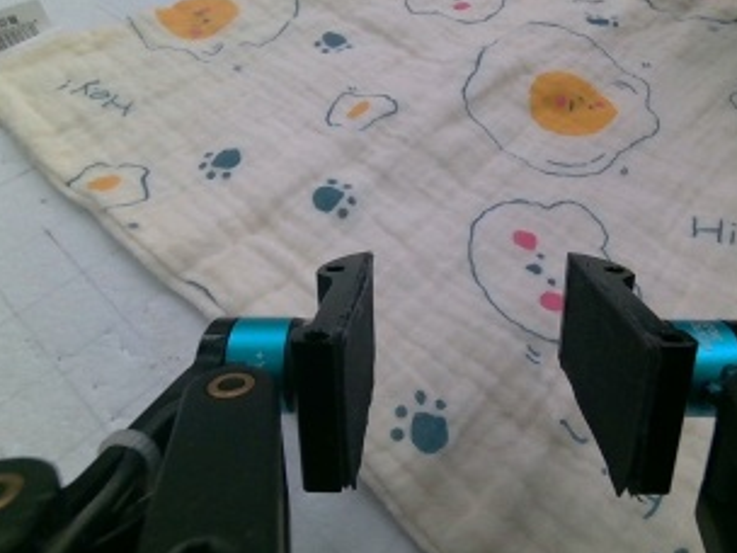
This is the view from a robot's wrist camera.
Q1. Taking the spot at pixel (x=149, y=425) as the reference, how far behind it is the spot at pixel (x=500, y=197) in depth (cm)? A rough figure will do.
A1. Approximately 10 centimeters

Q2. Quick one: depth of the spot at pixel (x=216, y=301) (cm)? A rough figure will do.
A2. Approximately 16 centimeters

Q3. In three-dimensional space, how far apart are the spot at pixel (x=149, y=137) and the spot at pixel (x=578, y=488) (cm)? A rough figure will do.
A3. Approximately 19 centimeters

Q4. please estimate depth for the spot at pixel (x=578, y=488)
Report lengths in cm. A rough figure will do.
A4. Approximately 12 centimeters

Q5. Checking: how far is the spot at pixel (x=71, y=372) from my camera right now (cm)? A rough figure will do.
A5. Approximately 15 centimeters

